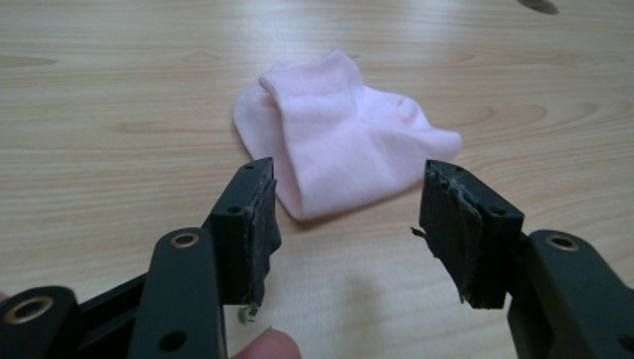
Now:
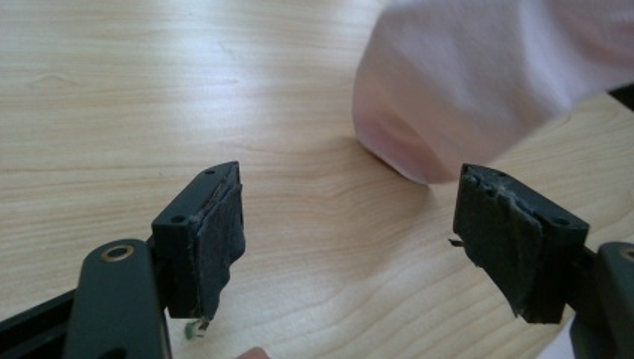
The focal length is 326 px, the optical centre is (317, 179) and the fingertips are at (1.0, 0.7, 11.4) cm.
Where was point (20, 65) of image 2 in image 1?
[175, 42]
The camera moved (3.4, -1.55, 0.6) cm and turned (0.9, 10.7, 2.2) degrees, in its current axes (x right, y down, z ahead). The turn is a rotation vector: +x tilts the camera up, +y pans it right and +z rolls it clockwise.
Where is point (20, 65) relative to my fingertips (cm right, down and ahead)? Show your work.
Same point in image 1: (175, 42)
Lens distortion: small
Corrected for the turn = (175, 42) rotated by (-0.9, -10.7, -2.2) degrees = (91, 41)
Disparity in x = 91 - 20 = 71 px
Pixels from centre = 91 - 317 = -226 px
Depth = (focal length × move right - pixels from centre × move ahead) / disparity = (326 × 3.4 - (-226) × 0.6) / 71 = (1108.4 - (-135.6)) / 71 = 1244 / 71 = 17.5 cm
Right of the camera ≈ -16.1 cm
Down from the camera ≈ -6.3 cm
From the fingertips = (right, down, depth) - fingertips = (-16.1, -6.3, 17.5) - (1.0, 0.7, 11.4) = (-17.1, -7.0, 6.1) cm
Is that point where the fingertips would close? no
